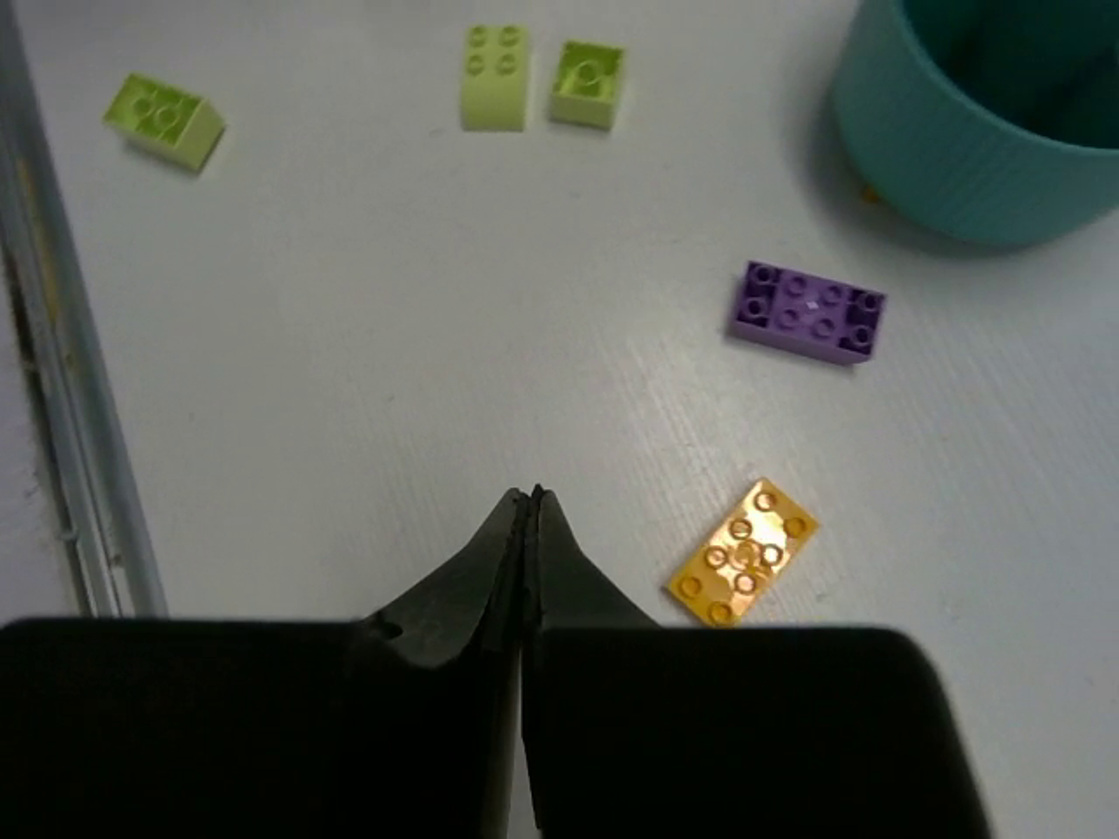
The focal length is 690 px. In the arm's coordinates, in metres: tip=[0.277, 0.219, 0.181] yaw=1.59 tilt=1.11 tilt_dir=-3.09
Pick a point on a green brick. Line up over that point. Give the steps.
Green brick: at (161, 117)
Going straight down, the gripper lands at: (568, 547)
Gap right in the picture ≈ -0.211 m
Gap up in the picture ≈ 0.216 m
Picture right, in the arm's axes = (cos(yaw), sin(yaw)) = (cos(1.59), sin(1.59)) = (-0.019, 1.000)
Picture up, in the arm's axes = (-sin(yaw), cos(yaw)) = (-1.000, -0.019)
Move = gap right * picture right + gap up * picture up = -0.211 * (-0.019, 1.000) + 0.216 * (-1.000, -0.019) = (-0.212, -0.215) m
Goal = tip + move = (0.277, 0.219) + (-0.212, -0.215) = (0.065, 0.004) m
Distance to move = sqrt((-0.212)^2 + (-0.215)^2) = 0.302 m
Lined up before moving (within 0.02 m)? 0.302 >= 0.02, so no
